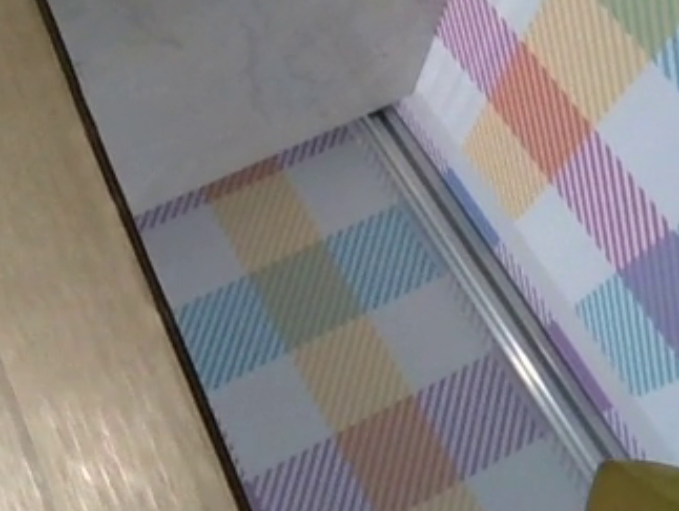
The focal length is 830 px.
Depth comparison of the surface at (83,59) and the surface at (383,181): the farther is the surface at (383,181).
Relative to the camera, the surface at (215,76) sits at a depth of 614 millimetres.
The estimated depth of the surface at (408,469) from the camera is 801 millimetres.
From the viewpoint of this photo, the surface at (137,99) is 583 millimetres away.
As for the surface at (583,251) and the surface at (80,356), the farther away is the surface at (583,251).
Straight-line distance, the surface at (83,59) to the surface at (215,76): 129 millimetres.
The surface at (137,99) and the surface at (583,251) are 382 millimetres apart.
